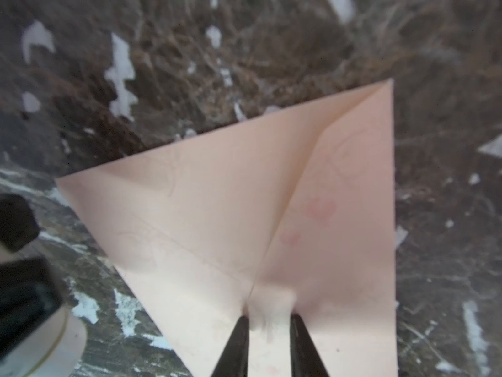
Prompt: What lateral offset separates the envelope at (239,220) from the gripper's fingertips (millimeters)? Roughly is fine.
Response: 9mm to the left

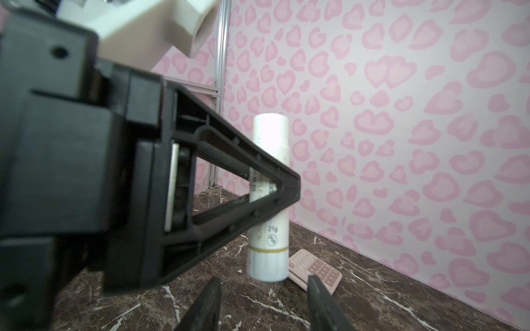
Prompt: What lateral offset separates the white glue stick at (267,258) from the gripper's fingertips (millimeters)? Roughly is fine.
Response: 4mm to the right

